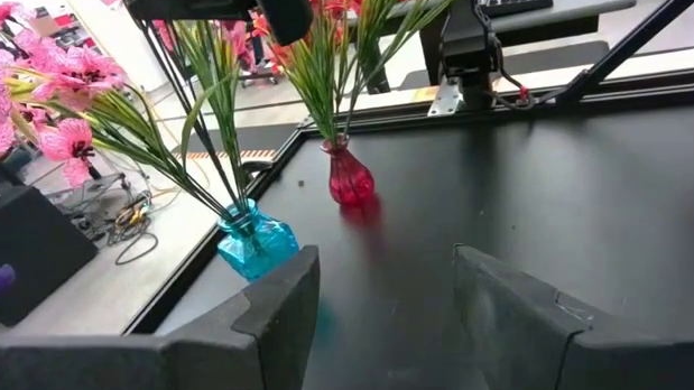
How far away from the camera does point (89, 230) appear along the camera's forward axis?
2.739 m

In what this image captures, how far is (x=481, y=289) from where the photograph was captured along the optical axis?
8.3 centimetres

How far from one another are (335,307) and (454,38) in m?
0.432

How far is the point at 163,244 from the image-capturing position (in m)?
2.292

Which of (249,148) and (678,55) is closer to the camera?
(678,55)

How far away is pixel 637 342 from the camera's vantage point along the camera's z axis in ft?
0.167

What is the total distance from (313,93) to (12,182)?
3.068 meters

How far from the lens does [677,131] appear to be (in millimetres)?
450

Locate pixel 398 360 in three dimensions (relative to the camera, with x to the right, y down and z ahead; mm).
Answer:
(49, 156, 338)

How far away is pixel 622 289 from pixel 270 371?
0.373 m

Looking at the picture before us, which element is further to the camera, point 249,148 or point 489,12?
point 249,148

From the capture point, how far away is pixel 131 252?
233.9 centimetres

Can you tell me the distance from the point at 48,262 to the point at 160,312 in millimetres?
2355

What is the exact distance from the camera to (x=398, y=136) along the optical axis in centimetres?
67.0

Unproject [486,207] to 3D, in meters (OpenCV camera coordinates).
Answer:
(0.176, 0.016, 0.456)

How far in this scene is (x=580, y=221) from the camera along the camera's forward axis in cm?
39.4

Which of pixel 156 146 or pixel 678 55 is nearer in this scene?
pixel 156 146

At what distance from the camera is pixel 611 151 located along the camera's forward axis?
462 mm

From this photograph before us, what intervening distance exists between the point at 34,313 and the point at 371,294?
263.5 cm

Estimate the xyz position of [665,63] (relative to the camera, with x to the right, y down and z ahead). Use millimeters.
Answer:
(503, -208, 557)

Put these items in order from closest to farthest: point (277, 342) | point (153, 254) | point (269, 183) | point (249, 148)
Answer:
point (277, 342) → point (269, 183) → point (153, 254) → point (249, 148)

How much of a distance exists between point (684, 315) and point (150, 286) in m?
2.226

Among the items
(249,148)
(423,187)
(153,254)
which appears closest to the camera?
(423,187)
